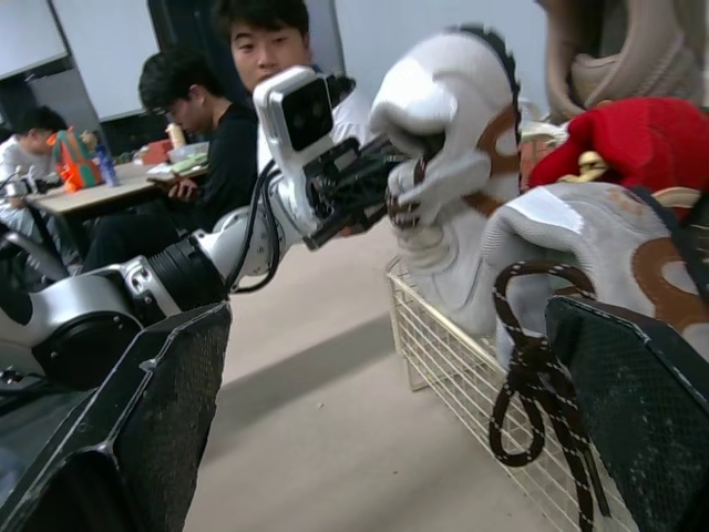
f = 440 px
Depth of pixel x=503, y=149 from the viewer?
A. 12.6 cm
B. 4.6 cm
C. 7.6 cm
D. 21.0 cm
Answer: D.
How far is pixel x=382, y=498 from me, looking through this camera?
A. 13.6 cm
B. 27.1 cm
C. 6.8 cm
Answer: B.
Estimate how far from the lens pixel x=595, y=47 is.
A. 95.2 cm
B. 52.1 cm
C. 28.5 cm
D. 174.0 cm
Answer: C.
